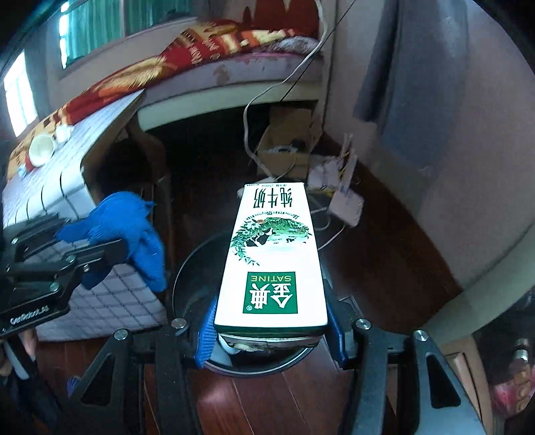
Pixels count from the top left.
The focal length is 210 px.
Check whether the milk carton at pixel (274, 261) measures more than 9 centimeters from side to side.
No.
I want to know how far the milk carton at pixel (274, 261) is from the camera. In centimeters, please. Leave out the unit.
11
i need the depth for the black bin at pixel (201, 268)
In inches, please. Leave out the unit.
14
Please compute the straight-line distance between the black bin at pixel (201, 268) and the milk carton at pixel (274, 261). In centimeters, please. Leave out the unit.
27
